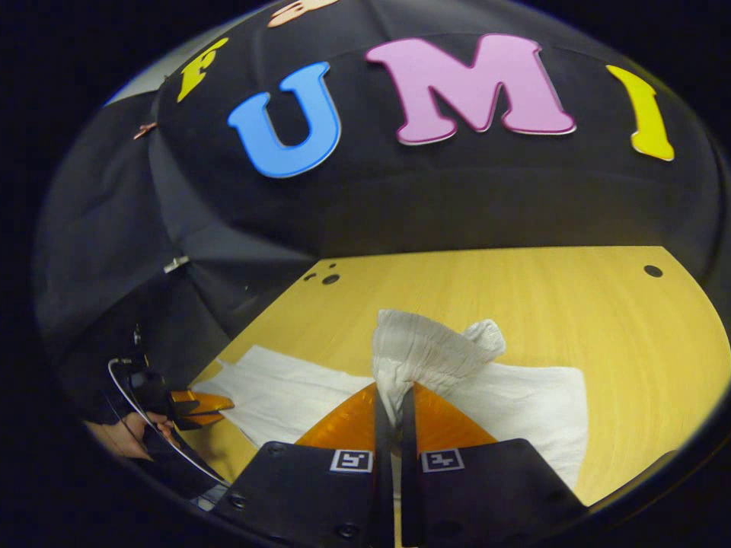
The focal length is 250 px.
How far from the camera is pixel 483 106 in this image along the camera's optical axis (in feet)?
1.06

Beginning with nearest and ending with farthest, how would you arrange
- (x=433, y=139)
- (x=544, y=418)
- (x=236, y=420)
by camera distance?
1. (x=544, y=418)
2. (x=236, y=420)
3. (x=433, y=139)

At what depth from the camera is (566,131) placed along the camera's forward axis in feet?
0.89

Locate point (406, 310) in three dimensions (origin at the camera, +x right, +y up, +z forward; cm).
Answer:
(7.9, -8.1, 47.2)

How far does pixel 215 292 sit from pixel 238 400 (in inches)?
26.70

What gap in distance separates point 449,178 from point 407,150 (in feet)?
0.38

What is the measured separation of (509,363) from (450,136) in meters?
0.48

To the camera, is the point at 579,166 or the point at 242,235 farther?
the point at 242,235

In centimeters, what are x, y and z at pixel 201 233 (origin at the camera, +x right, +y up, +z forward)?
(-64.4, 18.1, 78.6)

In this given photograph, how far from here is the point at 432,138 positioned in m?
0.42

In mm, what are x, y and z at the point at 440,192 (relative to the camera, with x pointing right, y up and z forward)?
(167, 214, 513)

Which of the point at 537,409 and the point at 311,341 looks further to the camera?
the point at 311,341

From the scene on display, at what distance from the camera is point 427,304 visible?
0.47 meters

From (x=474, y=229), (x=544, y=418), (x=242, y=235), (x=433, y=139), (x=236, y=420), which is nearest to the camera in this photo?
(x=544, y=418)

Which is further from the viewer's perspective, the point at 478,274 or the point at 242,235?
the point at 242,235

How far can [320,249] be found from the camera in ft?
2.52

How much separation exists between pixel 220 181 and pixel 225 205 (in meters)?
0.10

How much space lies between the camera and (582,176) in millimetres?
323

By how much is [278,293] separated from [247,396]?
596mm

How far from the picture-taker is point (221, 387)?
0.36m

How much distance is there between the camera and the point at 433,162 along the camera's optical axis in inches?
18.28

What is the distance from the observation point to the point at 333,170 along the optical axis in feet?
1.84

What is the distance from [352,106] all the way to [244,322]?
0.95 meters
